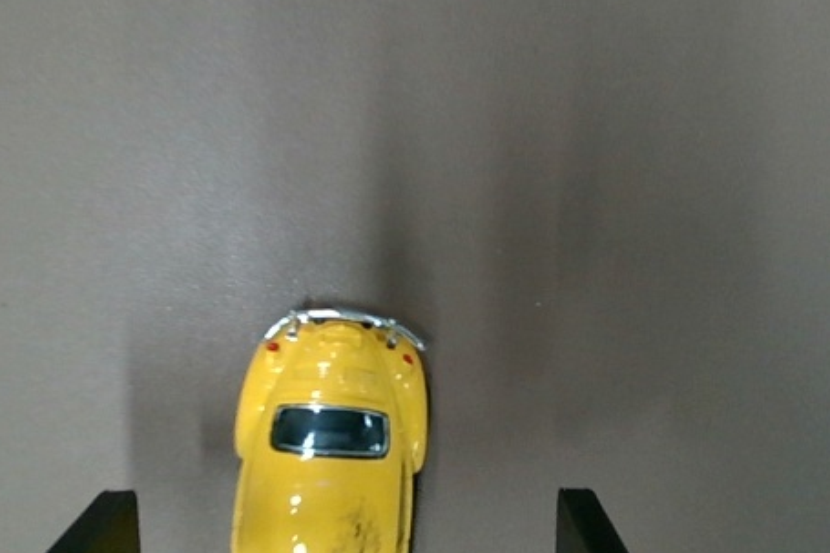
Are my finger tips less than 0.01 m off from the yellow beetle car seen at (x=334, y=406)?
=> no
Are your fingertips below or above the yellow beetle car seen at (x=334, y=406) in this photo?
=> below
